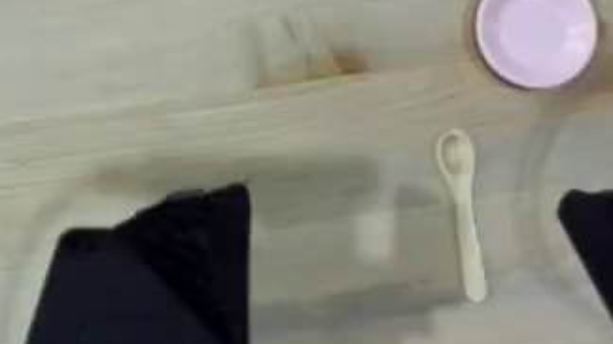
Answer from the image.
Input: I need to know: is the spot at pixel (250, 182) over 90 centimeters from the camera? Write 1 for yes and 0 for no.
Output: 0
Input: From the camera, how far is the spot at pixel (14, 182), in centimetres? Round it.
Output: Looking through the camera, the spot at pixel (14, 182) is about 42 centimeters away.
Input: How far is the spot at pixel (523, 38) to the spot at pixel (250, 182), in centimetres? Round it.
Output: Measured point to point, the spot at pixel (523, 38) and the spot at pixel (250, 182) are 20 centimeters apart.
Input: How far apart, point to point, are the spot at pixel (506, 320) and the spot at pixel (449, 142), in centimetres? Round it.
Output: The real-world distance between the spot at pixel (506, 320) and the spot at pixel (449, 142) is approximately 12 centimeters.
